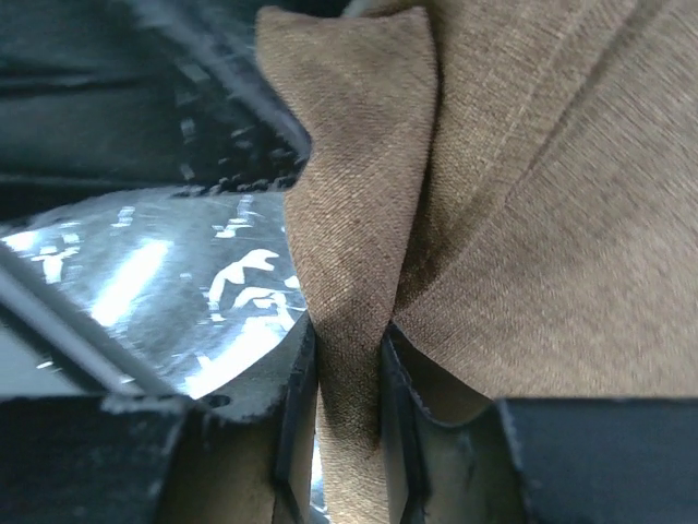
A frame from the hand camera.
- Estimate the true distance between point (176, 245) and the napkin near (525, 219). Answer in a sentence.
- The vector from point (176, 245) to the napkin near (525, 219) has a length of 5 inches.
- What distance separates point (442, 155) from point (256, 399)? Answer in a sentence.
- Going straight from point (442, 155) to point (256, 399) covers 3 inches.
- Tell me the distance from the viewpoint to the napkin near (525, 219). Answer in a sentence.
- From the viewpoint of this photo, the napkin near (525, 219) is 5 inches away.
- farther from camera: point (256, 399) or point (334, 72)? Answer in a sentence.
- Checking point (256, 399) against point (334, 72), the farther from the camera turns out to be point (334, 72).
- From this vantage point, how far off is point (515, 211)? Answer in a sentence.
- In camera coordinates, point (515, 211) has a depth of 5 inches.
- Is point (409, 162) or is point (176, 245) the farther one from the camera? Answer in a sentence.
- Of point (409, 162) and point (176, 245), the one farther from the camera is point (176, 245).
